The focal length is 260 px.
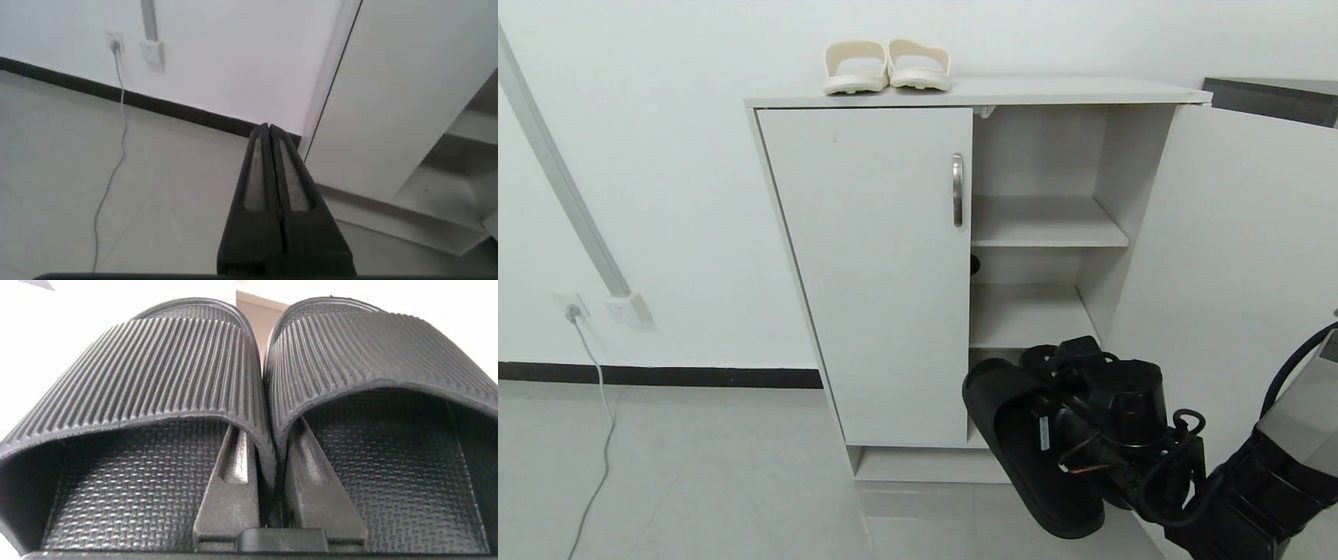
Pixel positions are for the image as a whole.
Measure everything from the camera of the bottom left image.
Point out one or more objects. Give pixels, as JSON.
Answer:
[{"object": "black slippers", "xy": [195, 381]}]

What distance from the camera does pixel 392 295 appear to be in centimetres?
38.3

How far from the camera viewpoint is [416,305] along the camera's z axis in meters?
0.371

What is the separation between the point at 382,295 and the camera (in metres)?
0.385
